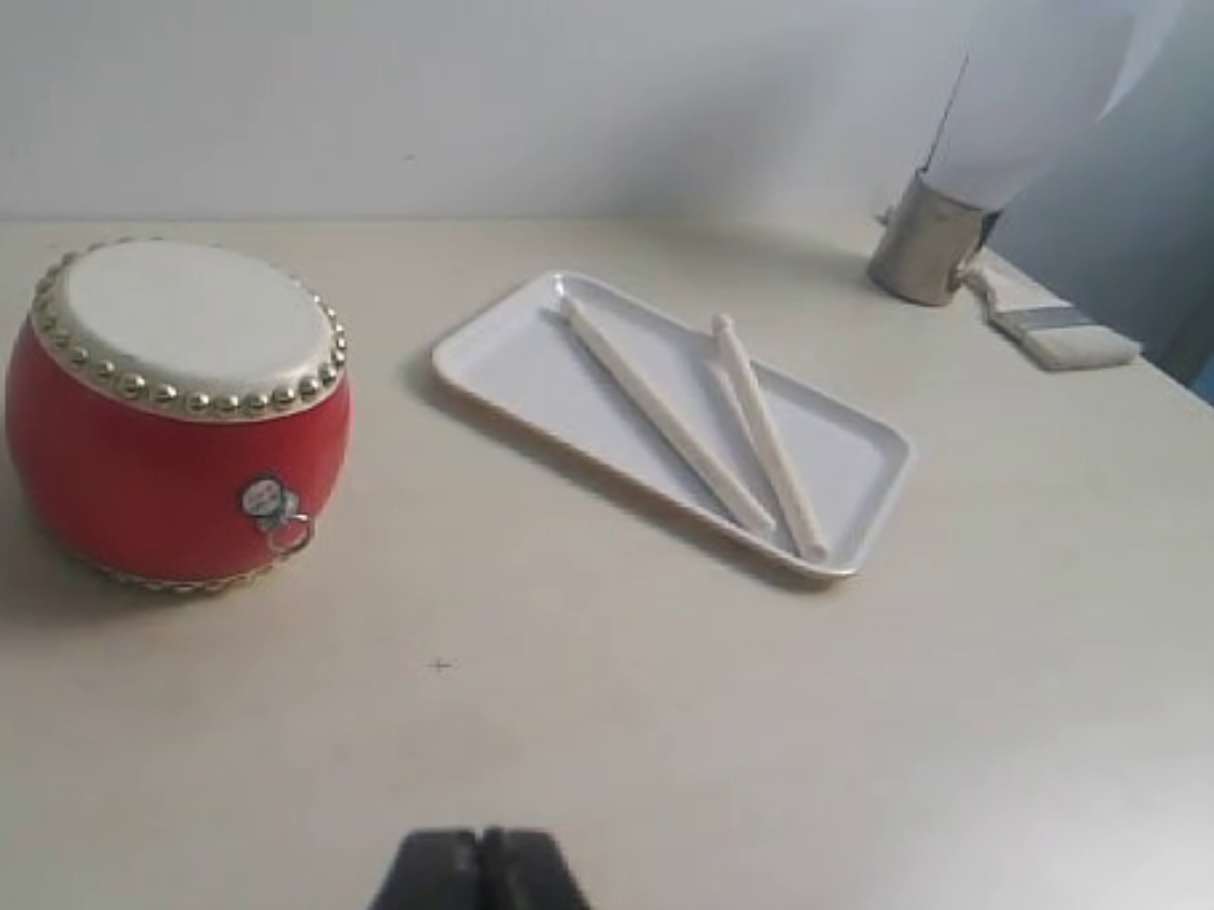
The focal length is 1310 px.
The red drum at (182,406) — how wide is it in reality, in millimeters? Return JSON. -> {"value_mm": 129}
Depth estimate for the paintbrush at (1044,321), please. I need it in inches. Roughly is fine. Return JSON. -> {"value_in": 38}
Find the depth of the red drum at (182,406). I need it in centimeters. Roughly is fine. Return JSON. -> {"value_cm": 47}
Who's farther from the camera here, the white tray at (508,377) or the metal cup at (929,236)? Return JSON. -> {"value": "metal cup"}
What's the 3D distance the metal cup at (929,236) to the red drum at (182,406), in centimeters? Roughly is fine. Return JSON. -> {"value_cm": 64}
